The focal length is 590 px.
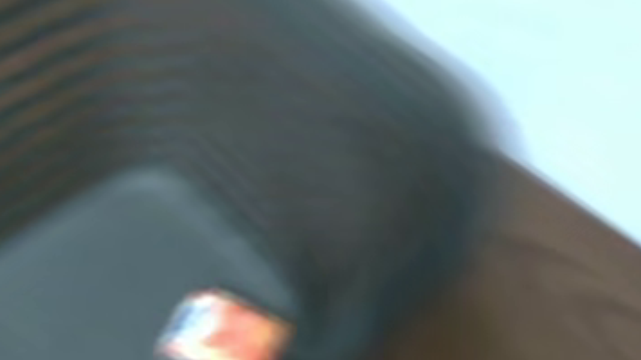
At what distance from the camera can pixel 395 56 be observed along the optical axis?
0.34m

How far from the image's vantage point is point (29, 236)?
18.20 inches

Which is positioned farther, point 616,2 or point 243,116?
point 616,2

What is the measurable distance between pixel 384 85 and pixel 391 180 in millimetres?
63

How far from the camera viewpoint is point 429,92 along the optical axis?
1.081 feet

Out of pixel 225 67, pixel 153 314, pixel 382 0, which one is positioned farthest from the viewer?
pixel 382 0

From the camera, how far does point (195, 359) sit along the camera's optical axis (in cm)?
43.2

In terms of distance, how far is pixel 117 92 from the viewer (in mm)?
451

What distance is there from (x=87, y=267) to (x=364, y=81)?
272mm

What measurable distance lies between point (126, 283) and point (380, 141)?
0.24 metres

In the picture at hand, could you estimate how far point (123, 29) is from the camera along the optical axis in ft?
1.38

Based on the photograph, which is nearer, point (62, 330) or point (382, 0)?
point (62, 330)

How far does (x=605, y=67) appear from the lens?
0.53m

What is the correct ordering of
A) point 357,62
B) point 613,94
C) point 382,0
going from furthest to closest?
point 382,0, point 613,94, point 357,62

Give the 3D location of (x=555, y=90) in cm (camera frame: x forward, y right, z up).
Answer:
(56.5, 21.5, 8.1)

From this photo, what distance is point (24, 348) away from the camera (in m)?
0.41

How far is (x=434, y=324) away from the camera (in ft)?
1.70

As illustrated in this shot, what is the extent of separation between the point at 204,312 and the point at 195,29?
0.704 feet

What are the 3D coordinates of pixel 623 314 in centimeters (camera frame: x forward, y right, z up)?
(55.9, 28.2, -12.6)

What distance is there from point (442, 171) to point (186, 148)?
0.24m

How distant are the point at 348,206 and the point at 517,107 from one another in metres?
0.27

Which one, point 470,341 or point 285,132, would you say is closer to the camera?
point 285,132

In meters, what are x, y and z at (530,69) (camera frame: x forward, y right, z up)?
(0.569, 0.193, 0.101)
